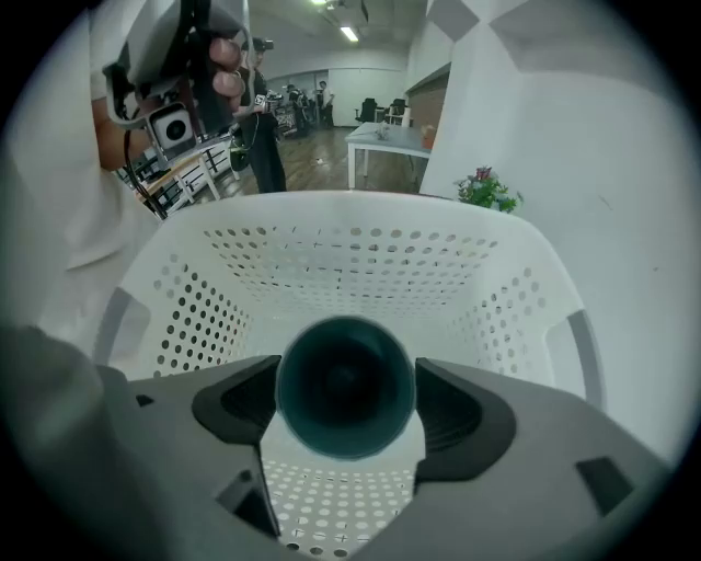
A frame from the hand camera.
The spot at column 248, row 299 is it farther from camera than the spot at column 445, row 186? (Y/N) N
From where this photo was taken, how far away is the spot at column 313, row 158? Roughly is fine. 258 centimetres
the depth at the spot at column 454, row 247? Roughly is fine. 13 centimetres
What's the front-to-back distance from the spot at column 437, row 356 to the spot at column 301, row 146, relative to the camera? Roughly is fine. 281 centimetres
